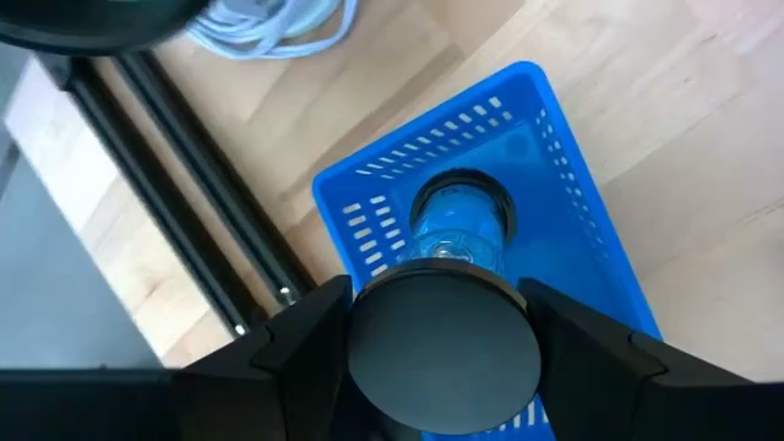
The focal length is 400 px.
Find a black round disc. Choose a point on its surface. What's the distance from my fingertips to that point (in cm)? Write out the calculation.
Where the fingertips would meet: pixel (432, 294), depth ≈ 11.0 cm
Black round disc: pixel (445, 359), depth ≈ 8.7 cm
Ahead = object depth - fingertip depth = 8.7 - 11.0 = -2.3 cm
Right of the fingertips ≈ 0.1 cm
Down from the fingertips ≈ 1.1 cm
Distance = √(ahead² + right² + down²) = √((-2.3)² + 0.1² + 1.1²) = 2.6 cm
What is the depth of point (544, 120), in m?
0.165
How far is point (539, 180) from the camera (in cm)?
20.3
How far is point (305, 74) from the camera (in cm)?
24.5
